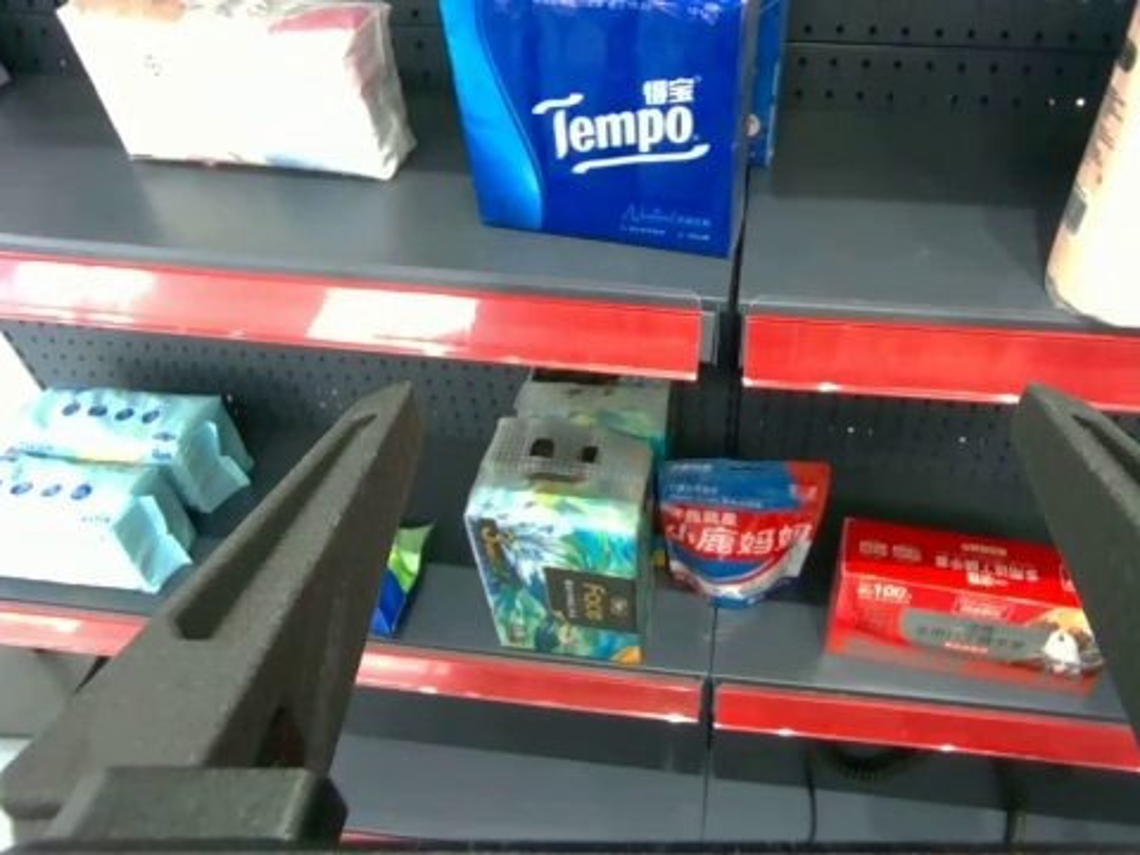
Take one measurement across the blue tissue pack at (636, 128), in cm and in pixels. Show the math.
Real size: about 16.0 cm
Edges: (464, 128), (746, 128)
Apparent size = 746 - 464 = 282 px
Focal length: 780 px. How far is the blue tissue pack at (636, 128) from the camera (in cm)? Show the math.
Depth = focal length * real size / apparent size = 780 * 16.0 / 282 = 44.3 cm
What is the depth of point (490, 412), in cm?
86.3
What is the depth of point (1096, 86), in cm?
58.3
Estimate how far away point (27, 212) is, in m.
0.489
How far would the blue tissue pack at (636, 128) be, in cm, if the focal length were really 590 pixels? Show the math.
Depth = focal length * real size / apparent size = 590 * 16.0 / 282 = 33.5 cm
